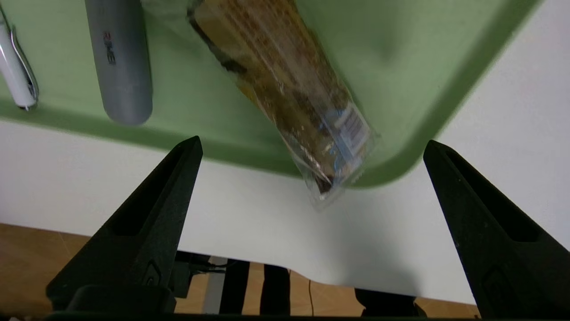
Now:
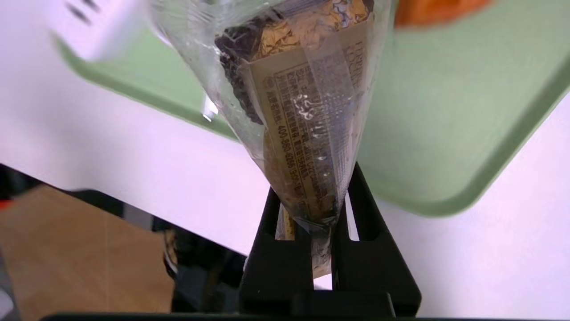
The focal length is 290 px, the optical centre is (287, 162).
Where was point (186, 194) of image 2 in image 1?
[62, 202]
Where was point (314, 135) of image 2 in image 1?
moved
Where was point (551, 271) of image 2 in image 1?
hidden
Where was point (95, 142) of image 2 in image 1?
out of view
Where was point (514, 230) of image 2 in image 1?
hidden
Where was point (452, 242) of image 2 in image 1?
[391, 205]
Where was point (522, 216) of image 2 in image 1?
hidden
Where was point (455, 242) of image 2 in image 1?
[394, 205]
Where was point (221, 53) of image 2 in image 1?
moved
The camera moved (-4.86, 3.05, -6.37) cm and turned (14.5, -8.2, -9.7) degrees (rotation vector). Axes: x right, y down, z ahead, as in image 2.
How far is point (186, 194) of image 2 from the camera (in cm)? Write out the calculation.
Match in image 1: (62, 202)
Lens distortion: small
With the camera's turn undone = (62, 202) rotated by (-14.5, 8.2, 9.7) degrees = (104, 238)
Shift in x = 104 − 186 = -82 px
Pixels from centre = 104 − 287 = -183 px
Depth = (focal length × move right − pixels from centre × move ahead) / shift = (290 × (-4.86) − (-183) × (-6.37)) / (-82) = (-1409.4 − 1165.71) / (-82) = -2575.11 / (-82) = 31.4 cm
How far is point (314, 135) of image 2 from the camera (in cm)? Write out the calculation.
Match in image 1: it moved, so can't triangulate
Estimated depth ≈ 6.4 cm
